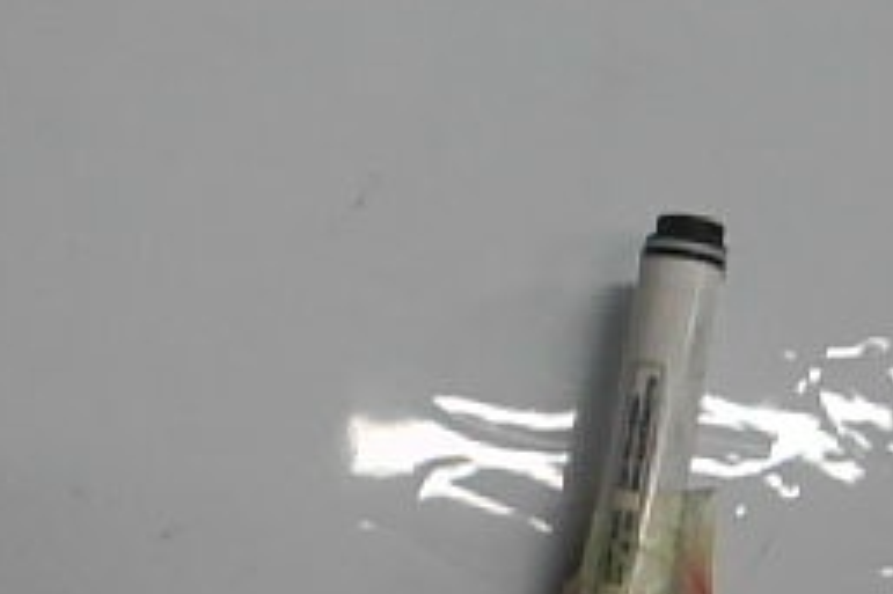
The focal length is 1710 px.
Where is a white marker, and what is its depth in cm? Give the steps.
Location: (620, 592)
Opposite edges: (595, 513), (680, 530)
Apparent size = sqrt((680 - 595)^2 + (530 - 513)^2) = 87 px
True size ≈ 1.5 cm
Depth = focal length * true size / apparent size = 1710 * 1.5 / 87 = 29.5 cm
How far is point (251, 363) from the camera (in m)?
0.317
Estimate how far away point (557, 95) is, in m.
0.329
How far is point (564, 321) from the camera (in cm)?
32.5
